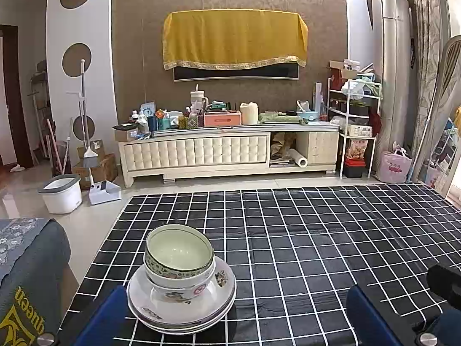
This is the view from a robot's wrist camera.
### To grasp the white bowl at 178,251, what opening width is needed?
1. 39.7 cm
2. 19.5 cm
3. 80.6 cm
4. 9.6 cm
4

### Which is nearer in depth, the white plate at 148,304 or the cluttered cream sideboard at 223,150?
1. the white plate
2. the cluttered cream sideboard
1

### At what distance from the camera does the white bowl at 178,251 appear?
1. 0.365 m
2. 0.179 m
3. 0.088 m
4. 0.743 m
1

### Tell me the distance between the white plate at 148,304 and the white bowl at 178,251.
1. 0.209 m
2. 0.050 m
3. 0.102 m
3

